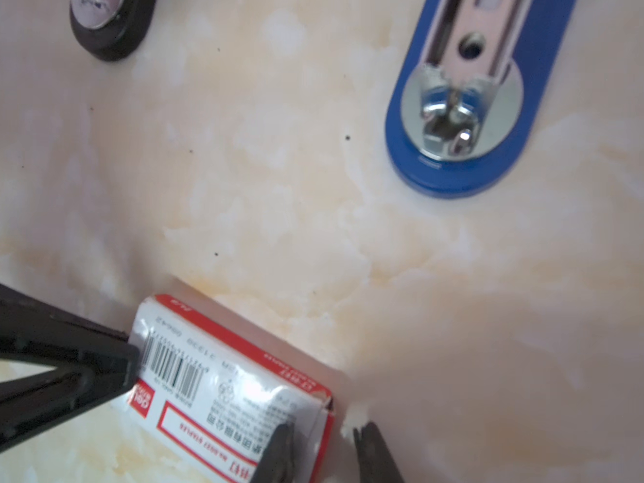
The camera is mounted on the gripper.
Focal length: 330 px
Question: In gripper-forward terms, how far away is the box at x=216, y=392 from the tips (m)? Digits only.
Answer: 0.012

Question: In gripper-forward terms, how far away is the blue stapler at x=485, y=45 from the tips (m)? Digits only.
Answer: 0.014

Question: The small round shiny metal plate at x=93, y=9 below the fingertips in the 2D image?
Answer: no

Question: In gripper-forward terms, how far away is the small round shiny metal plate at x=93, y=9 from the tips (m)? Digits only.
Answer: 0.090

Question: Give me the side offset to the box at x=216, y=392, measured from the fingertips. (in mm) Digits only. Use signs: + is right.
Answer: -33

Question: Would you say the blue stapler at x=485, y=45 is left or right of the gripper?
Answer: right

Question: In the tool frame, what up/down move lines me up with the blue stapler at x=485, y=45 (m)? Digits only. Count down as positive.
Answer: -0.093

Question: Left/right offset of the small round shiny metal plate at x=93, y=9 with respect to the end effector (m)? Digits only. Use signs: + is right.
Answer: -0.087

